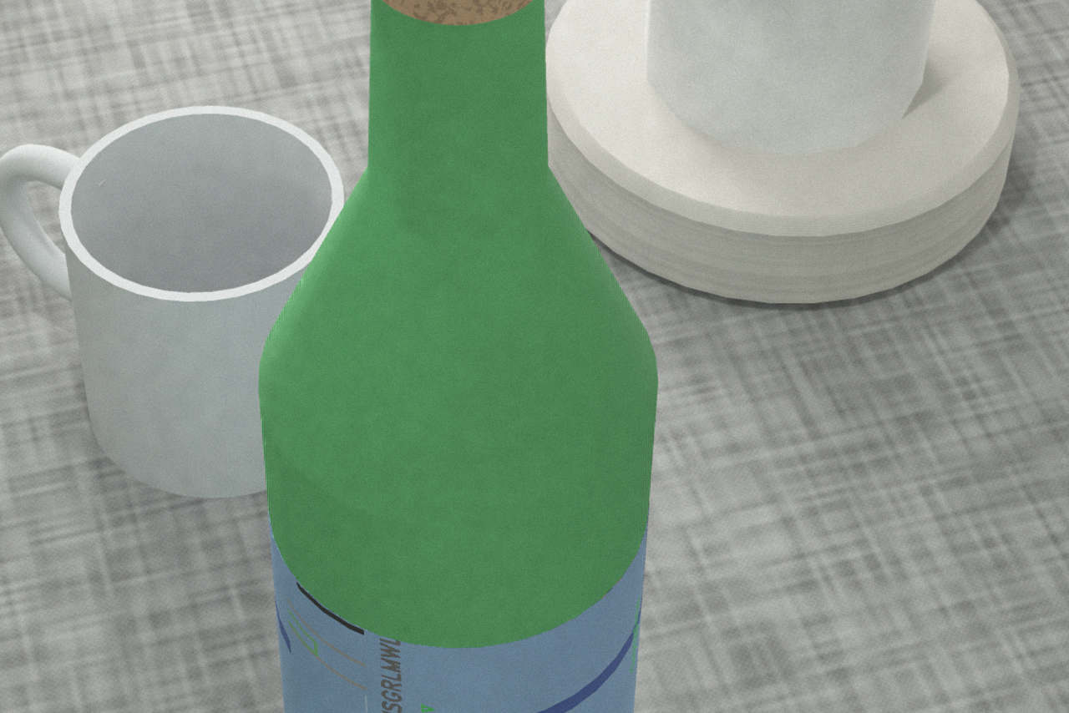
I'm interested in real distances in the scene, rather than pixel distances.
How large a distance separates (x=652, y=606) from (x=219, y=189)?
6.56 inches

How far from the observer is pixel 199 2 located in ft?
2.887

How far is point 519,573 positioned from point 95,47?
0.410 meters

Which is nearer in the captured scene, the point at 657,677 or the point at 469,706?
the point at 469,706

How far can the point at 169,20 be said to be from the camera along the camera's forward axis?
0.873m

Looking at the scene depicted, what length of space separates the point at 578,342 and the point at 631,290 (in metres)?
0.308

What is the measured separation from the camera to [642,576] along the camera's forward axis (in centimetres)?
54.8

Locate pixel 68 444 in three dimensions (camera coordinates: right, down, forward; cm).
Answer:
(-12.9, 2.4, 74.8)

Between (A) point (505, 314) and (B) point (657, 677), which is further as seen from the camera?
(B) point (657, 677)

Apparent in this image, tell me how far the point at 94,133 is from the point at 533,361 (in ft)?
1.267

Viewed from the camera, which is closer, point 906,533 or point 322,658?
point 322,658

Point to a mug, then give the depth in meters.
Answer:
(178, 235), 0.759 meters

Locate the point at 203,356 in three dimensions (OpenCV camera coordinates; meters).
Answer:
(-0.085, 0.000, 0.696)

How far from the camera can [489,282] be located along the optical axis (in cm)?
47.2

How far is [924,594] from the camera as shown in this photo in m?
0.718

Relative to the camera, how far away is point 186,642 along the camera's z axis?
0.703m

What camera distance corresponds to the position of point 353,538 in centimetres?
50.0

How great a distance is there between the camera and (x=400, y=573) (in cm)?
50.2
